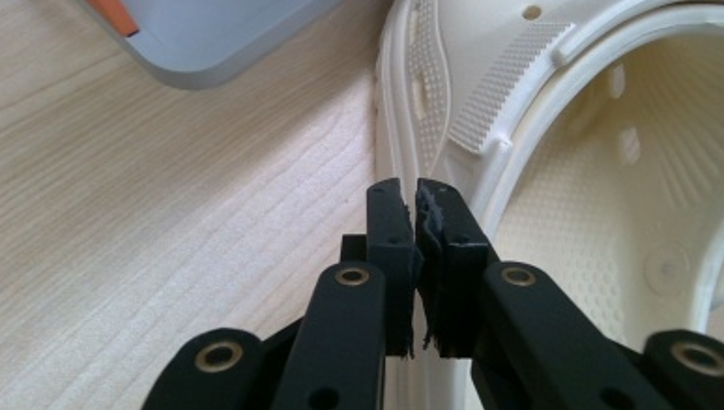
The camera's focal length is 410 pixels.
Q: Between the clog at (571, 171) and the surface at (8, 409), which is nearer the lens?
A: surface at (8, 409)
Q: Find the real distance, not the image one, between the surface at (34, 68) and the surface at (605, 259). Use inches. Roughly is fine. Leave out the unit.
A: 10
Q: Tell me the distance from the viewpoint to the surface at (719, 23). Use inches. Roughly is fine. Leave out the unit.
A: 5
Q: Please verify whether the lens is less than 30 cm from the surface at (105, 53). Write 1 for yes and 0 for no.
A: 1
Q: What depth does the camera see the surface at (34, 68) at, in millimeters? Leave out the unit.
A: 163
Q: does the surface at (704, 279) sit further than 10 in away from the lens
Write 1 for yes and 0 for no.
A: 0
